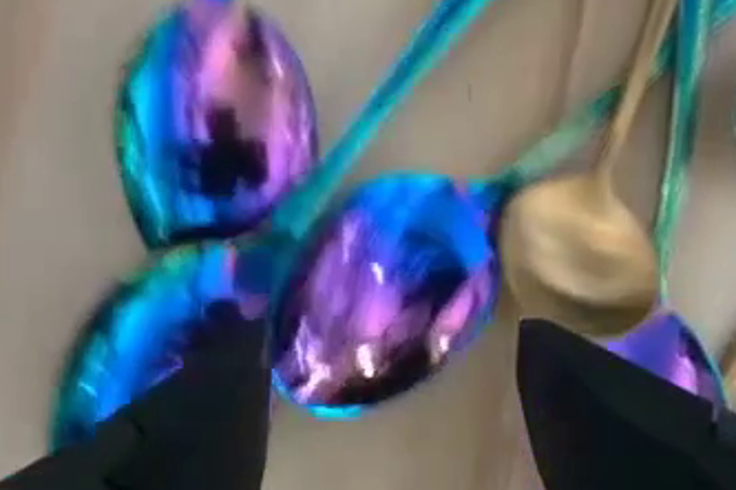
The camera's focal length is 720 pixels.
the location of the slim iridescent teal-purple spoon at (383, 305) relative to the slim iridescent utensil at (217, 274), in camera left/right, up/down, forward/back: 1.3 inches to the right, 0.2 inches down and 0.3 inches back
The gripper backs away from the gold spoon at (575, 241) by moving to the left.
